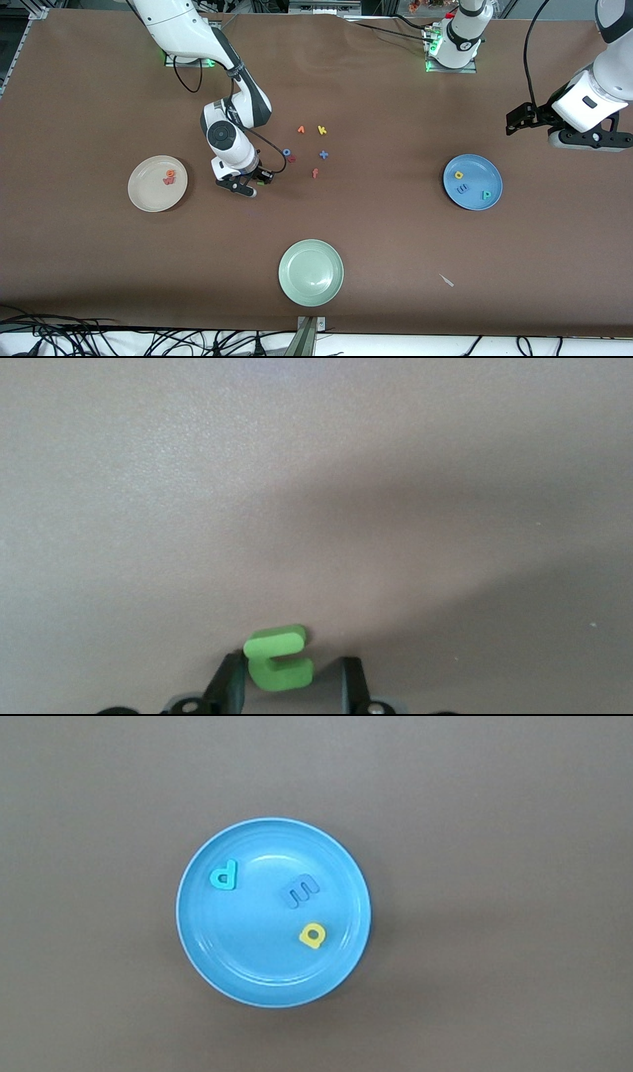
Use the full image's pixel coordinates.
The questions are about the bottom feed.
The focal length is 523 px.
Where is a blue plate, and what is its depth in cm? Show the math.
Location: (265, 957)
Edges: (176, 912), (371, 912)
Apparent span = 371 - 176 = 195 px
Actual span ≈ 19.9 cm
Distance = focal length · actual span / apparent span = 523 · 19.9 / 195 = 53.4 cm
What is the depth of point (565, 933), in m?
0.56
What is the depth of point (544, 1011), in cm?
57.6
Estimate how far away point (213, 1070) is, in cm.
58.3
